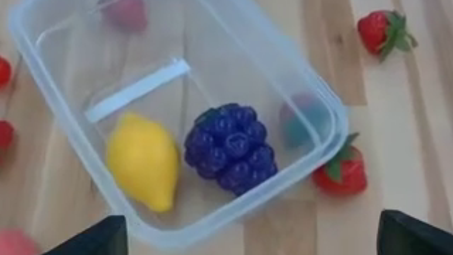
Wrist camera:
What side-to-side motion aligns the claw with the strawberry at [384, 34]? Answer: 11.6 centimeters to the right.
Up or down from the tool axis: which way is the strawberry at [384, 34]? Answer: Up.
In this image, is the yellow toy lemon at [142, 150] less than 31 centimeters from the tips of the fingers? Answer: Yes.
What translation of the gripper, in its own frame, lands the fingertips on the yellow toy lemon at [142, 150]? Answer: 4.9 centimeters to the left, 3.3 centimeters down and 15.2 centimeters forward.
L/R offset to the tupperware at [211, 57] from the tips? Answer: 0.9 centimeters to the left.
